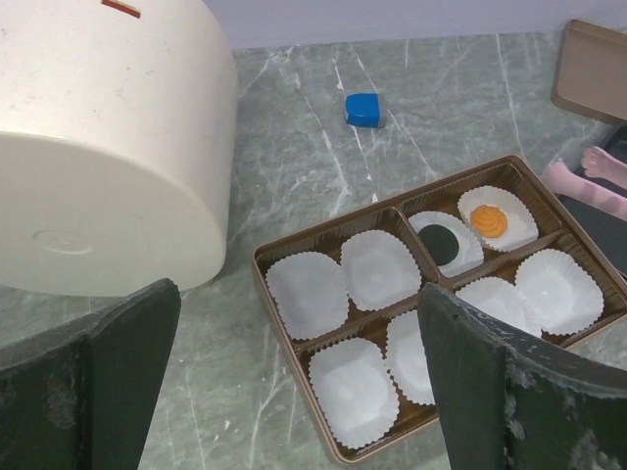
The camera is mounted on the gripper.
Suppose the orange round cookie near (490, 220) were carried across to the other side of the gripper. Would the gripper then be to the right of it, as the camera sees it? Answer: Yes.
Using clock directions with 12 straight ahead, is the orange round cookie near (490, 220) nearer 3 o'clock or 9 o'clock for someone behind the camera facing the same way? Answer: 3 o'clock.
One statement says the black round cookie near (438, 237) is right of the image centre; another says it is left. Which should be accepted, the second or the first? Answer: The first.
